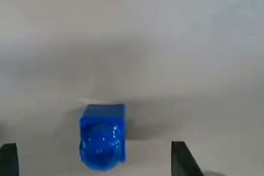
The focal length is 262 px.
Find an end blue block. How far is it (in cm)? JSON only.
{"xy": [102, 134], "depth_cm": 17.7}
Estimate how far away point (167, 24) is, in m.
0.214
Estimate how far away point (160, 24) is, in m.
0.214
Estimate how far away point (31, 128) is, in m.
0.226
